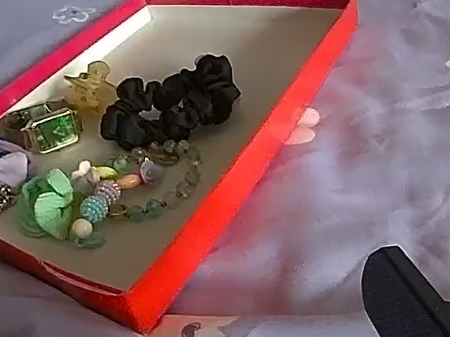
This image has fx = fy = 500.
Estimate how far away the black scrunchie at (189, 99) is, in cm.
30.5
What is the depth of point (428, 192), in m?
0.208
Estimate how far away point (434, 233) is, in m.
0.186
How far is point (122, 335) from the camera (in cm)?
16.9
